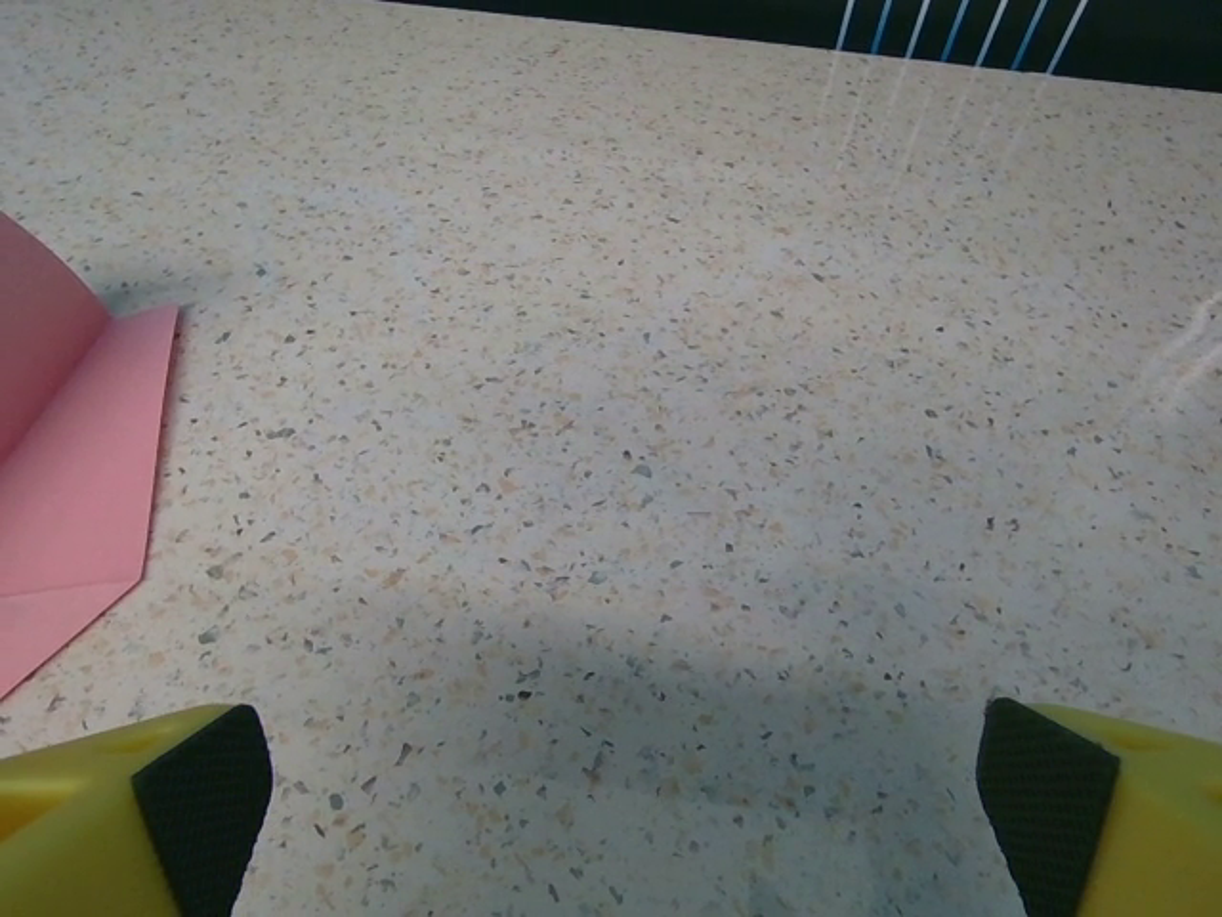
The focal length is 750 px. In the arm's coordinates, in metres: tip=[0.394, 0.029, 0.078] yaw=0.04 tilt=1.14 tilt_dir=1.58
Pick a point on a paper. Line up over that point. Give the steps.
Paper: pixel (83, 371)
Going straight down, the gripper lands at: (603, 863)
Offset right in the image: about -0.155 m
Offset up in the image: about 0.127 m
Image right, in the arm's axes = (cos(yaw), sin(yaw)) = (cos(0.04), sin(0.04)) = (0.999, 0.040)
Image up, in the arm's axes = (-sin(yaw), cos(yaw)) = (-0.040, 0.999)
Move = offset right * image right + offset up * image up = -0.155 * (0.999, 0.040) + 0.127 * (-0.040, 0.999) = (-0.160, 0.121) m
Goal = tip + move = (0.394, 0.029) + (-0.160, 0.121) = (0.234, 0.150) m
Length of the move = sqrt((-0.160)^2 + 0.121^2) = 0.201 m
Lined up before moving (within 0.02 m)? 0.201 >= 0.02, so no
